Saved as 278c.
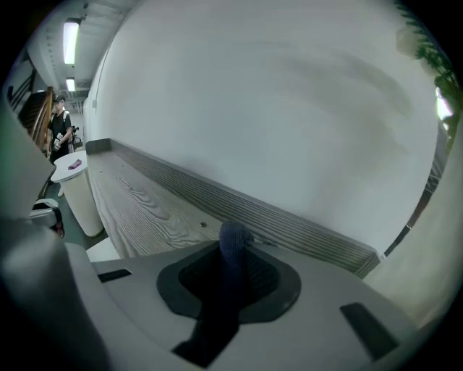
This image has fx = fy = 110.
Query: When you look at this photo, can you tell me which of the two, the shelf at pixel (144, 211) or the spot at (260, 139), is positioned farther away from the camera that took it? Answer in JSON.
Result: {"value": "shelf at pixel (144, 211)"}
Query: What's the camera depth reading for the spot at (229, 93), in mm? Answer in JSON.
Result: {"value_mm": 108}
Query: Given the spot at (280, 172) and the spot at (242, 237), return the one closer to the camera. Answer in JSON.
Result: {"value": "spot at (242, 237)"}
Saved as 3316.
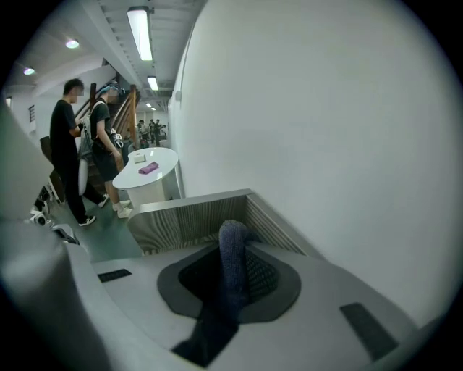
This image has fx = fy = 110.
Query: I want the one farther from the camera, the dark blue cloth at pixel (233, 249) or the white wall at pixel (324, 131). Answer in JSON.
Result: {"value": "dark blue cloth"}
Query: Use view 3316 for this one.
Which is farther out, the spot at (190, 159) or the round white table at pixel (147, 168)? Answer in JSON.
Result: {"value": "round white table at pixel (147, 168)"}
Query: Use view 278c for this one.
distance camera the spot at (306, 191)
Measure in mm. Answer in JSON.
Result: {"value_mm": 112}
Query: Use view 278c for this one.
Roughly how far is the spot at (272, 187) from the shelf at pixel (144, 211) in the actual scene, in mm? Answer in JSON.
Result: {"value_mm": 186}
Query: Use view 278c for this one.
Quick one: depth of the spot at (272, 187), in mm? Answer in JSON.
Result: {"value_mm": 127}
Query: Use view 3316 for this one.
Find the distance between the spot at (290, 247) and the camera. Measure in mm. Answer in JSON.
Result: {"value_mm": 81}
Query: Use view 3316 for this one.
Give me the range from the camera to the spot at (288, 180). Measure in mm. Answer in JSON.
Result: {"value_mm": 87}
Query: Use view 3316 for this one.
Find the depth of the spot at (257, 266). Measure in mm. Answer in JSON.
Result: {"value_mm": 74}
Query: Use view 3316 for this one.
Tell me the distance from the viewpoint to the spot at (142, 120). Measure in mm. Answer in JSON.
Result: {"value_mm": 3327}
